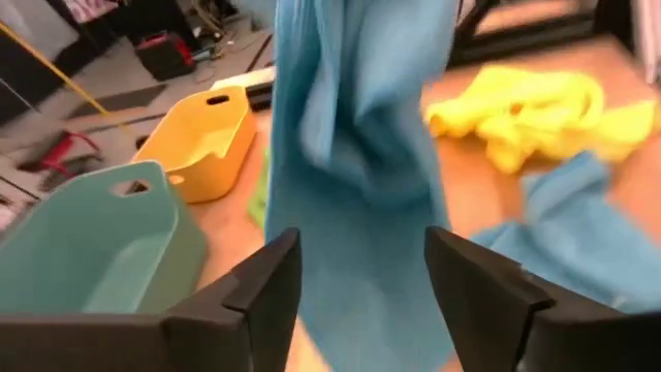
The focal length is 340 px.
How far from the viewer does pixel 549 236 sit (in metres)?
0.225

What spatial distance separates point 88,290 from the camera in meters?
0.425

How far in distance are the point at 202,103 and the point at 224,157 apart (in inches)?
7.79

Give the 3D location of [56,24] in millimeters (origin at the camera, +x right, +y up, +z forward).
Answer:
(-3553, 2117, 4250)

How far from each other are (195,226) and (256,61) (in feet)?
10.846

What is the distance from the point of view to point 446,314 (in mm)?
91

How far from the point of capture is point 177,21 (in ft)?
12.388

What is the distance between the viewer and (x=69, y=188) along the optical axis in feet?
1.361

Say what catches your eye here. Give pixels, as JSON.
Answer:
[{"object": "towel", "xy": [360, 155]}]

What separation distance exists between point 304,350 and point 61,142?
3215 millimetres

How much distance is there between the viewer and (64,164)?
106.04 inches

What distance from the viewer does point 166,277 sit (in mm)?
342

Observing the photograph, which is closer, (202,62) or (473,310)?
(473,310)

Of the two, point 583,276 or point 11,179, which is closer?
point 583,276

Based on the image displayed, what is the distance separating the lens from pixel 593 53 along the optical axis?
1.436ft

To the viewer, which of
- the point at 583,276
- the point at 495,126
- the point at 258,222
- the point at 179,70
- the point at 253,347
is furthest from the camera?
the point at 179,70

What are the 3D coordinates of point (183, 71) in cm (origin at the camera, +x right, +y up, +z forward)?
(-173.5, 136.0, 385.3)

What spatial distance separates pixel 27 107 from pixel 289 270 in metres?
5.235
